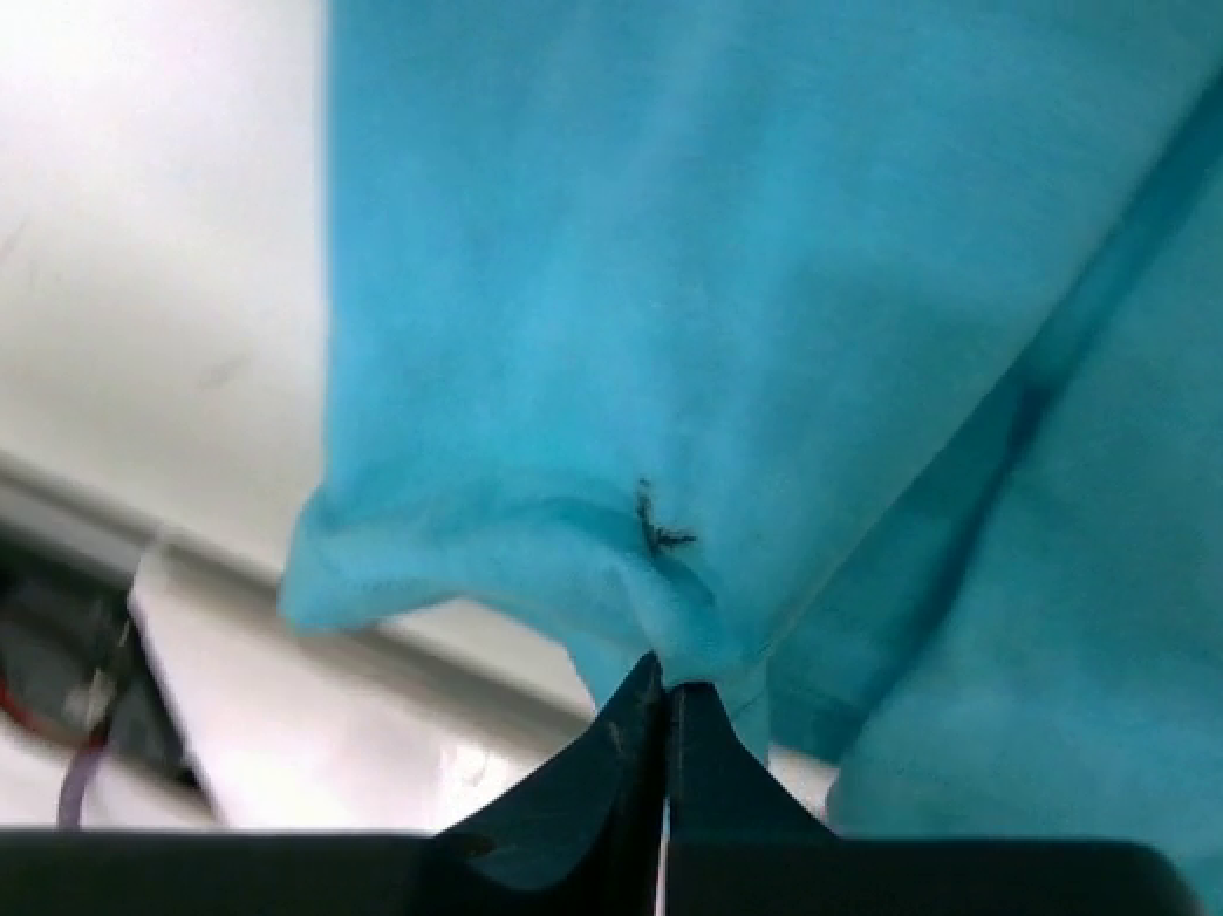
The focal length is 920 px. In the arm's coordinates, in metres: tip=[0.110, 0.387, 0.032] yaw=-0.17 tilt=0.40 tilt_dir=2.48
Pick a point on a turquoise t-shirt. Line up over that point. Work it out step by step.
Turquoise t-shirt: pixel (877, 282)
Going straight down, the gripper lands at: (709, 611)
Error right in the picture ≈ 0.023 m
Error up in the picture ≈ 0.063 m
Picture right, in the arm's axes = (cos(yaw), sin(yaw)) = (cos(-0.17), sin(-0.17)) = (0.986, -0.169)
Picture up, in the arm's axes = (-sin(yaw), cos(yaw)) = (0.169, 0.986)
Move = error right × picture right + error up × picture up = 0.023 × (0.986, -0.169) + 0.063 × (0.169, 0.986) = (0.033, 0.058) m
Target = tip + move = (0.110, 0.387) + (0.033, 0.058) = (0.143, 0.445) m
Length of the move = √(0.033² + 0.058²) = 0.067 m
Lined up to begin with (within 0.02 m)? 0.067 ≥ 0.02, so no
